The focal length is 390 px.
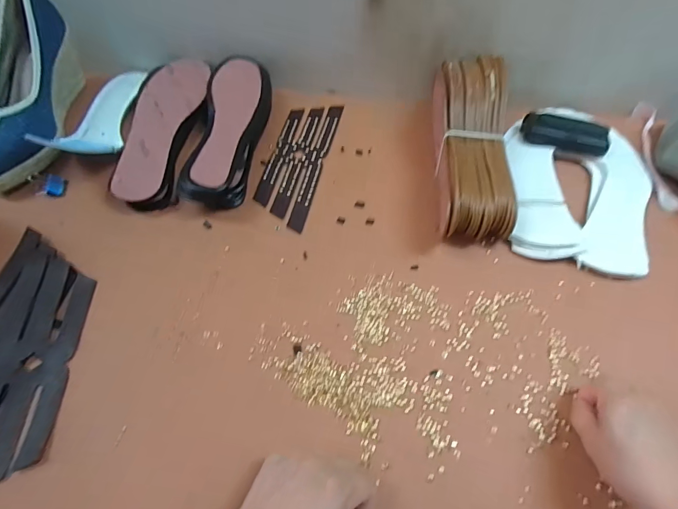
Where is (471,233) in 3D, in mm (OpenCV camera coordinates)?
(146, -22, 423)

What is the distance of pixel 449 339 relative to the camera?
1.266 feet

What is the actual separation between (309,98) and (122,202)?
28.1 centimetres

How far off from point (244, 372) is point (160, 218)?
0.664 ft

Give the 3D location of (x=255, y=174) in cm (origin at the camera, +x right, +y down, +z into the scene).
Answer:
(-10.1, -9.6, 47.0)

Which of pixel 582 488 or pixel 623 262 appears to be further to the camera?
pixel 623 262

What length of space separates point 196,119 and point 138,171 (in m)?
0.104

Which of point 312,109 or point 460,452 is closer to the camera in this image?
point 460,452

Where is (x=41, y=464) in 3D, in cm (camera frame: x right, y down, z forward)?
(-24.3, 17.1, 31.8)

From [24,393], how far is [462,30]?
0.600m

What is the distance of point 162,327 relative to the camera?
375mm

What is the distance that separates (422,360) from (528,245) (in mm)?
180

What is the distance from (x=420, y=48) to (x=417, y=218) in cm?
22.4

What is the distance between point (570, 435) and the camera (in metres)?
0.342

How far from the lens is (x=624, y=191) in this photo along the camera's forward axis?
0.467 meters

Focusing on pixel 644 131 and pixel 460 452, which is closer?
pixel 460 452

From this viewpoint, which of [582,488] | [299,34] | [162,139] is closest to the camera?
[582,488]

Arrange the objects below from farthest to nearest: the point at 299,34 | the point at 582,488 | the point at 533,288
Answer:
the point at 299,34, the point at 533,288, the point at 582,488

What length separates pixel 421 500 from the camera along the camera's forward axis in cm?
31.5

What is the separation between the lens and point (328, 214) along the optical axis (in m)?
0.456

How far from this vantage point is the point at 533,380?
14.47 inches

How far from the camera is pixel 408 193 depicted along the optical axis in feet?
1.557

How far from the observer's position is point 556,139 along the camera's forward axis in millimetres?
493
